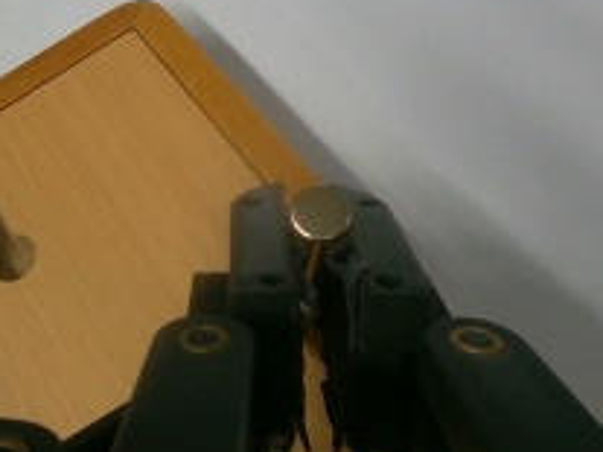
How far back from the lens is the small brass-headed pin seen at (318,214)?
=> 89 mm.
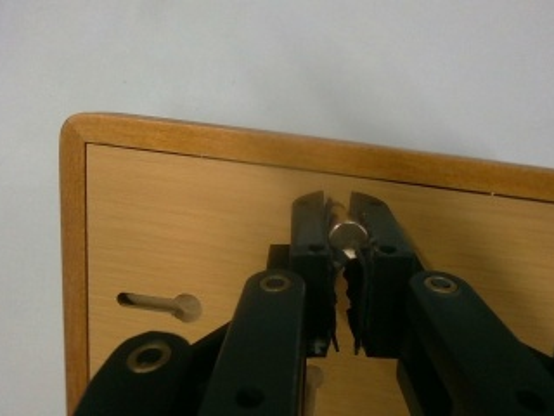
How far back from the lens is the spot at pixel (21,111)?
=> 207 mm.
